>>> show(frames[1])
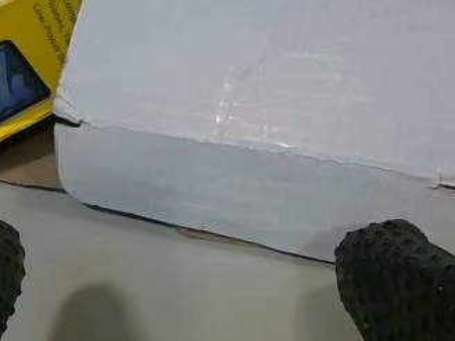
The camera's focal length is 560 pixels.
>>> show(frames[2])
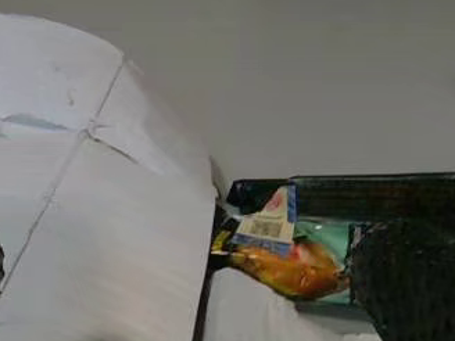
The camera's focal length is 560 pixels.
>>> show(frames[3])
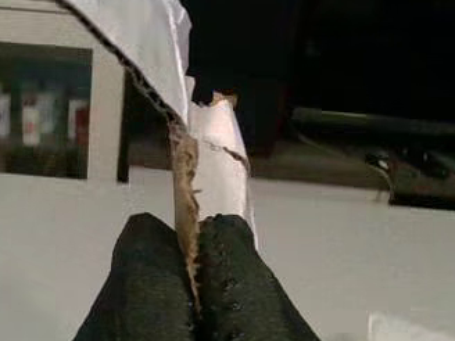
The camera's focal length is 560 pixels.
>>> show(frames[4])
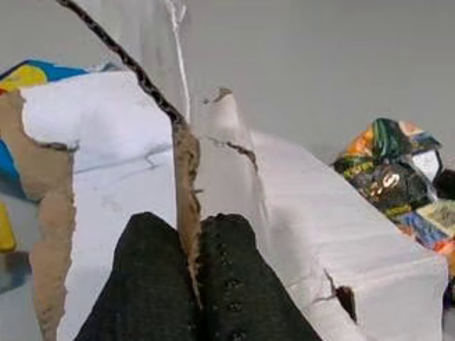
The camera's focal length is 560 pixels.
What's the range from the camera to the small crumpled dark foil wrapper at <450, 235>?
about 25.1 centimetres
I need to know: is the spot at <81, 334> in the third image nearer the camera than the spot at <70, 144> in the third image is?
yes
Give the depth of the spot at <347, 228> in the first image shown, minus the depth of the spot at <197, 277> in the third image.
4.0 centimetres
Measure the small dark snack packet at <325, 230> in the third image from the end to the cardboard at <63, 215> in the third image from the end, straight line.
about 9.5 centimetres
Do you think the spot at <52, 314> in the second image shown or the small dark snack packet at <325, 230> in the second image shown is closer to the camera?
the spot at <52, 314> in the second image shown
